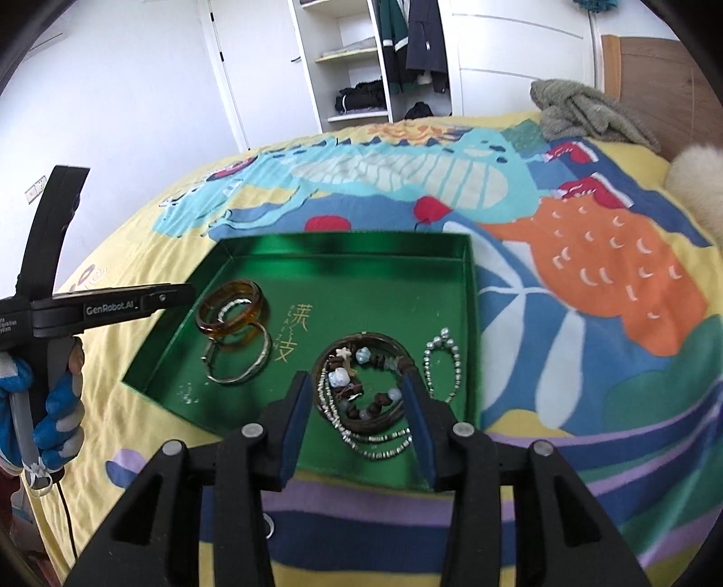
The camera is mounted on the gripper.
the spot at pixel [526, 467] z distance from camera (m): 0.06
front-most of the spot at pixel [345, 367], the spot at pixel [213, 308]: spot at pixel [345, 367]
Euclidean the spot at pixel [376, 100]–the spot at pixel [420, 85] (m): 0.27
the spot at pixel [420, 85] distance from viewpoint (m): 1.14
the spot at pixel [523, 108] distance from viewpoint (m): 0.86
